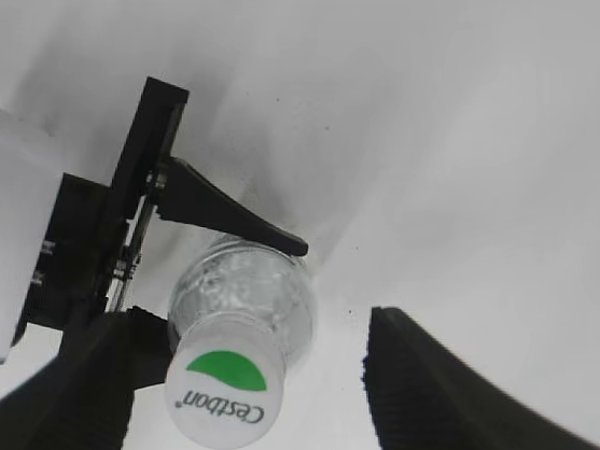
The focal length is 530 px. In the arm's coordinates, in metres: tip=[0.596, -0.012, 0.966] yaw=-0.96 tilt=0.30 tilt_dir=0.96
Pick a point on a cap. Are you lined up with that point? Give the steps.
Cap: pixel (225, 383)
Going straight down, the gripper lands at: (259, 322)
Offset right in the picture ≈ -0.008 m
Offset up in the picture ≈ -0.013 m
Picture right, in the arm's axes = (cos(yaw), sin(yaw)) = (cos(-0.96), sin(-0.96)) = (0.574, -0.819)
Picture up, in the arm's axes = (-sin(yaw), cos(yaw)) = (0.819, 0.574)
Move = offset right · picture right + offset up · picture up = -0.008 · (0.574, -0.819) + (-0.013) · (0.819, 0.574) = (-0.015, -0.001) m
Goal = tip + move = (0.596, -0.012) + (-0.015, -0.001) = (0.581, -0.013) m
Length of the move = √((-0.015)² + (-0.001)²) = 0.015 m
Lined up (within 0.02 m)? 0.015 < 0.02, so yes
